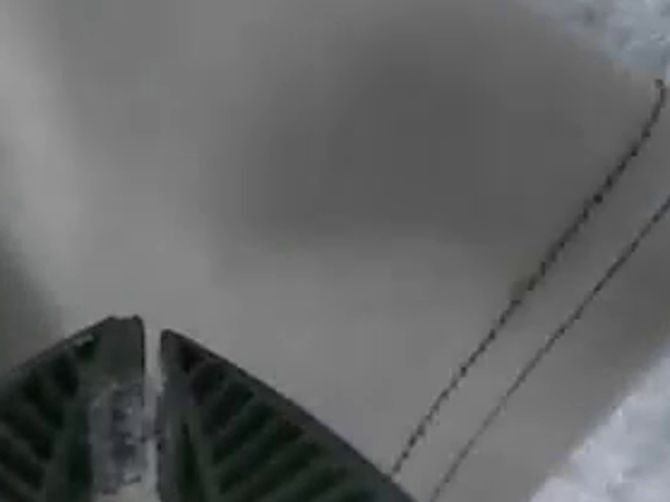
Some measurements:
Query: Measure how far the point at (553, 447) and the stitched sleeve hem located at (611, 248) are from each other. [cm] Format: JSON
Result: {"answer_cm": 3.3}
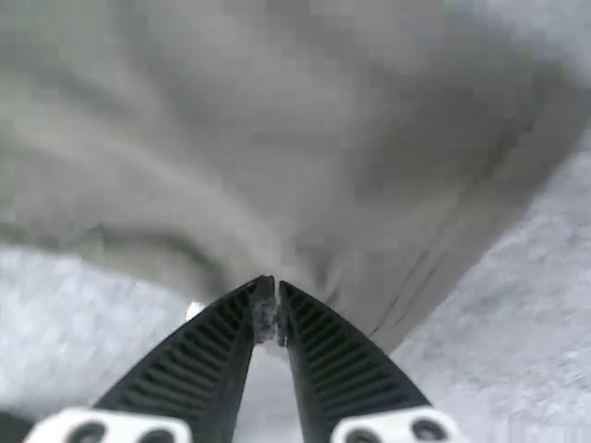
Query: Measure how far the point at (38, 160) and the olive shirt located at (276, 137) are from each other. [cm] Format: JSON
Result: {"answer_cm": 9.9}
